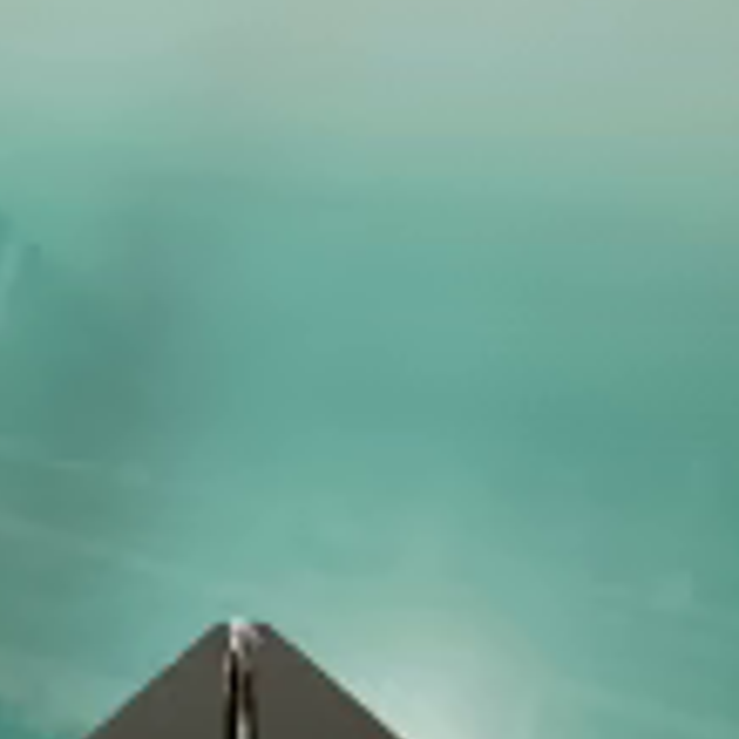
Input: Compute the depth of point x=538, y=674 in camera coordinates. (Unit: meters) Leave out the unit.
Output: 0.530
Input: i need the depth for point x=254, y=328
(Unit: meters) Leave out the unit.
Output: 0.617
Input: What's the range from the camera to point x=667, y=613 in meters? Leave out the unit.
Output: 0.526
Input: Find the depth of point x=633, y=735. (Unit: meters) Leave out the unit.
Output: 0.513
